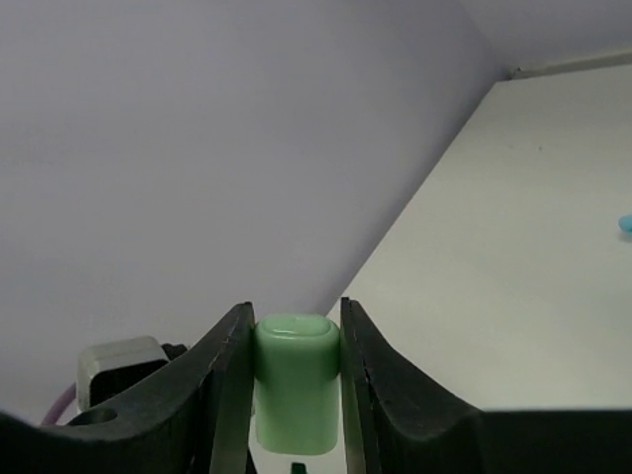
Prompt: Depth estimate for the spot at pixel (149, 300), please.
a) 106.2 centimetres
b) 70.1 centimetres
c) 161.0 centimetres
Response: b)

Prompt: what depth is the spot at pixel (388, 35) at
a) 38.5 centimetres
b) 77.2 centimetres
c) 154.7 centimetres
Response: b)

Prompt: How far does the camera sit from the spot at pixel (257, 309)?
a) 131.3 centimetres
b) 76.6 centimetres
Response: b)

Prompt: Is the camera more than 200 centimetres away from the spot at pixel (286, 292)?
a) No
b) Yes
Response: a)

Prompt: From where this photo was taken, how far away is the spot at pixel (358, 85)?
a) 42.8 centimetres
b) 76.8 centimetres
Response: b)

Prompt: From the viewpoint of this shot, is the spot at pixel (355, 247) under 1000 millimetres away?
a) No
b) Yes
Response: b)

